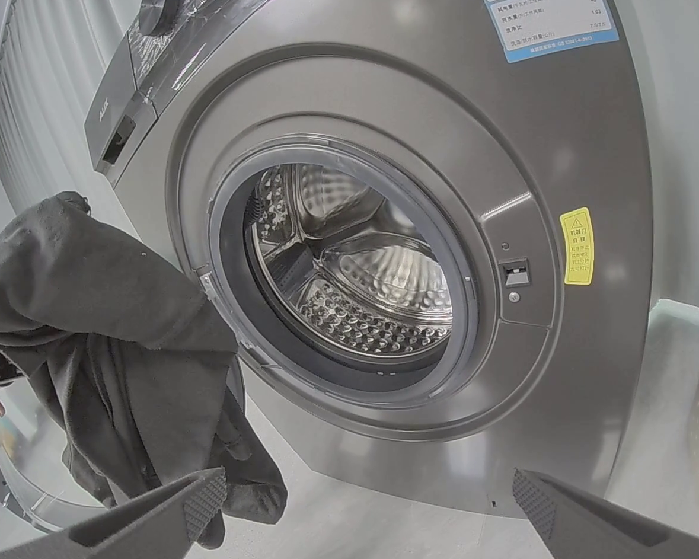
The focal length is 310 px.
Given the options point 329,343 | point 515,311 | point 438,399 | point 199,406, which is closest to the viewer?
point 199,406

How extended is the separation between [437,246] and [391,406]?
22.8 cm

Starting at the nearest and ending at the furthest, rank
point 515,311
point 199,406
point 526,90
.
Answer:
point 526,90 < point 199,406 < point 515,311

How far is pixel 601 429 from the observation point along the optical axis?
22.7 cm

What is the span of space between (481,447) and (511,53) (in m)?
0.383

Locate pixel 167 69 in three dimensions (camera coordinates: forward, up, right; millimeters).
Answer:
(247, 208, -176)

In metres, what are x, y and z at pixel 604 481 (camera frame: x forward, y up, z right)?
(0.253, -0.238, 0.313)

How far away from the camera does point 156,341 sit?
0.545 ft

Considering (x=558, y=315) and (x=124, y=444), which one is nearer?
(x=124, y=444)

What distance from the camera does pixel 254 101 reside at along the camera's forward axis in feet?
0.793

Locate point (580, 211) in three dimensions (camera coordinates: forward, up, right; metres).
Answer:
(0.165, 0.047, 0.145)

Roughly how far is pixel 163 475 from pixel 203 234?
285 millimetres

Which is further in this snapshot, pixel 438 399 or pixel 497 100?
pixel 438 399

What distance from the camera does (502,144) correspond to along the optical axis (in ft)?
0.568

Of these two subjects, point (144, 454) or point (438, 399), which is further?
point (438, 399)

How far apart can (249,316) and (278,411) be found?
21.6 centimetres

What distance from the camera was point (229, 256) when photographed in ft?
1.268

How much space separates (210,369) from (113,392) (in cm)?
6.9

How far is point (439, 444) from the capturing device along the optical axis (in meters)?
0.354

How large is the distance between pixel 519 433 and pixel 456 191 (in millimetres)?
264

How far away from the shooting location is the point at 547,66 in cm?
13.6

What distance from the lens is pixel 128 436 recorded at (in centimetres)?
16.2

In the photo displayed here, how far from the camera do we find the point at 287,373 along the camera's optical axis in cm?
44.9
